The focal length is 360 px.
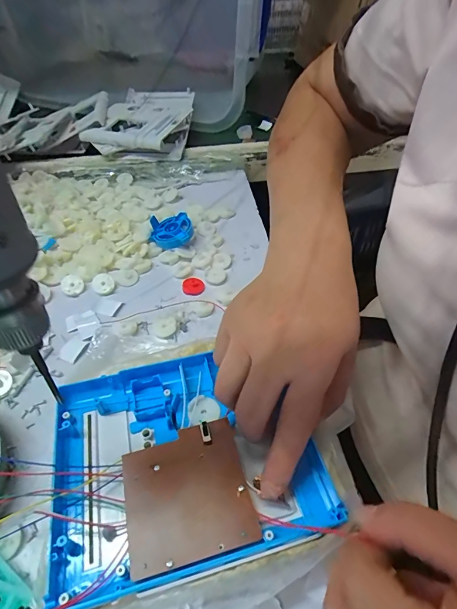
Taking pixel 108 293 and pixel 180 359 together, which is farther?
pixel 108 293

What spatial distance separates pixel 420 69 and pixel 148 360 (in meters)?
0.286

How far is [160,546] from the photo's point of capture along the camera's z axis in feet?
0.654

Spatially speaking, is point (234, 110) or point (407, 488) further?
point (234, 110)

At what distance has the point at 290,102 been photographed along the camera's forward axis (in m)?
0.361

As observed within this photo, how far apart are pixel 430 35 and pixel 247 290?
0.207 m

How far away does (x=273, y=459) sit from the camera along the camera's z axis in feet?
0.691

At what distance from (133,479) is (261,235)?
1.027 ft

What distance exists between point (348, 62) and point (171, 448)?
32.8 cm

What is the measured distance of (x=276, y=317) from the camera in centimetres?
21.6

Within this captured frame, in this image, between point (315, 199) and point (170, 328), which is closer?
point (315, 199)

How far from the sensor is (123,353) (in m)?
0.320

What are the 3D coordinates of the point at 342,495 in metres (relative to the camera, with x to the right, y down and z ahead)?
(0.069, 0.115, 0.218)

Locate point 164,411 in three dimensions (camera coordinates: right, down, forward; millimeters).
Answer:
(-46, 77, 260)

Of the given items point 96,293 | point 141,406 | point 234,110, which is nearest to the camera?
point 141,406

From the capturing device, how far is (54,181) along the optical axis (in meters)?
0.516

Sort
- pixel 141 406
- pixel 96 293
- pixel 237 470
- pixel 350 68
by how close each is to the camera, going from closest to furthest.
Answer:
pixel 237 470, pixel 141 406, pixel 350 68, pixel 96 293

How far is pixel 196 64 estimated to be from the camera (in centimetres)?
98.4

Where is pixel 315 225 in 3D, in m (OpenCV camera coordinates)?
(0.062, -0.056, 0.256)

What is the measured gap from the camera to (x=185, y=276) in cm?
40.0

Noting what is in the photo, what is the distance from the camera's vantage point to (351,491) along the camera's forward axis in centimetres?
22.0

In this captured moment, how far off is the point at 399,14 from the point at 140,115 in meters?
0.435

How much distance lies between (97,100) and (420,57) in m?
0.544
